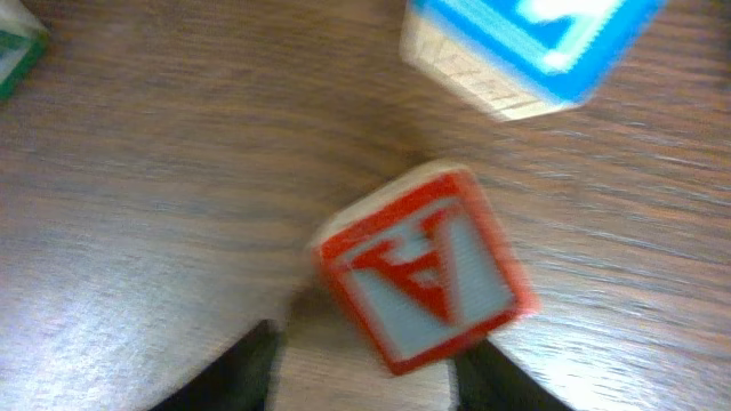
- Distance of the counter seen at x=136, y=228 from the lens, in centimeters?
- Its depth is about 9.8 centimeters.
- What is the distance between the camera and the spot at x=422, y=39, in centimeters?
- Roughly 7.5 centimeters.
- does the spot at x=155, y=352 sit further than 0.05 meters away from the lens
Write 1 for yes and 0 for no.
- 1
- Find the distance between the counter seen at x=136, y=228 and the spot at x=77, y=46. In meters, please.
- Around 0.048 meters.
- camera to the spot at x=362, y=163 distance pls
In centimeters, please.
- I'd say 9.2 centimeters.
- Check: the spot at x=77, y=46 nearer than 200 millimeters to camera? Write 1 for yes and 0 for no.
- 1
